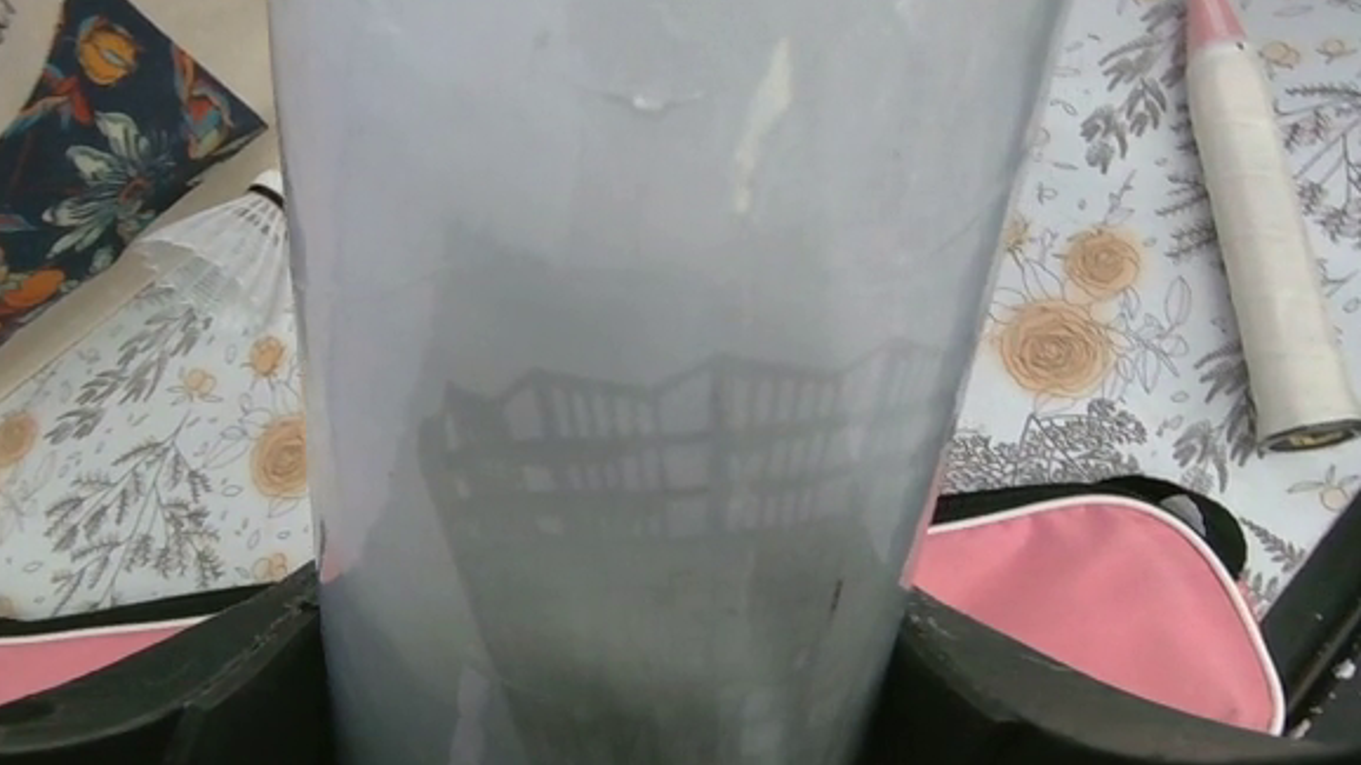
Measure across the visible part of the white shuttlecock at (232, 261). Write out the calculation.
True size ~ 5.9 cm
Opposite edges: (206, 209), (264, 325)
Size in pixels = sqrt((264 - 206)**2 + (325 - 209)**2) = 130 px
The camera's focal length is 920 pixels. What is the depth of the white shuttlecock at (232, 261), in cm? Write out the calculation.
Depth = focal length * true size / size in pixels = 920 * 5.9 / 130 = 41.8 cm
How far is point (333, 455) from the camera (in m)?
0.079
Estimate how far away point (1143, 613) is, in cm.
29.8
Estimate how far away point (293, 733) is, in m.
0.097
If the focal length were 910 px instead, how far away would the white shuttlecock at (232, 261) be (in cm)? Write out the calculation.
Depth = focal length * true size / size in pixels = 910 * 5.9 / 130 = 41.3 cm
